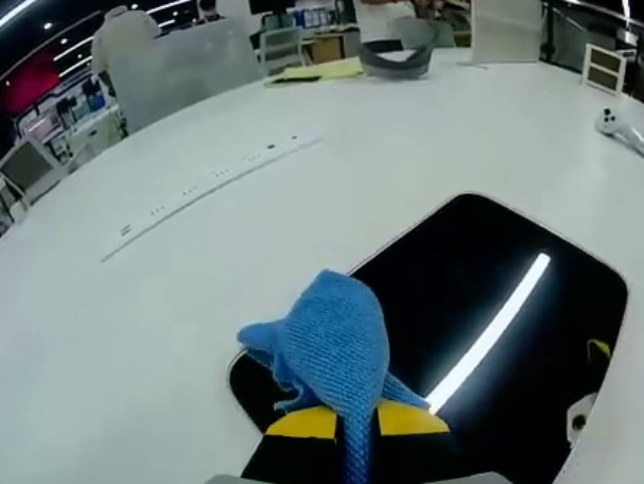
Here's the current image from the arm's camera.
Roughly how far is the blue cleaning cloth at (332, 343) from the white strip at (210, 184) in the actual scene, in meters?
~0.268 m
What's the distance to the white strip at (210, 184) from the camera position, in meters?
~0.322 m
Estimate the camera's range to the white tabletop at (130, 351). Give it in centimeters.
~17.0 cm
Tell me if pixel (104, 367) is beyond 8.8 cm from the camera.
yes
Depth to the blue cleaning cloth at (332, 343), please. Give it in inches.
~4.4 in
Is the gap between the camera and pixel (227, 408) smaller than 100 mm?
no
